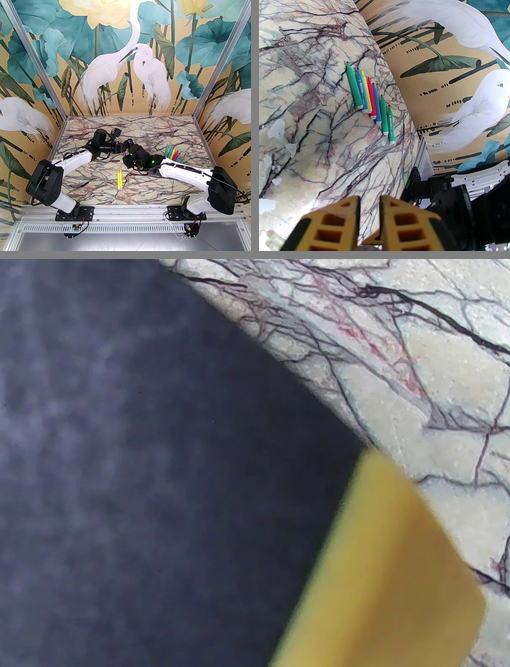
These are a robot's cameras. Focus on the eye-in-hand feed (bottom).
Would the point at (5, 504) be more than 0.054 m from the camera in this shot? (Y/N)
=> N
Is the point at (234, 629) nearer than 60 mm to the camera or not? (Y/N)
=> Y
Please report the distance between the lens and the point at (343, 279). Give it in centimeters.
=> Around 34.5 cm.
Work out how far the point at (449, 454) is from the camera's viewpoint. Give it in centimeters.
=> The camera is 27.2 cm from the point at (449, 454).
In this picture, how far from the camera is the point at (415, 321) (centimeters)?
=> 31.8 cm from the camera.
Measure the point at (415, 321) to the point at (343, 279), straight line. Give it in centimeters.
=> About 5.7 cm, straight-line.
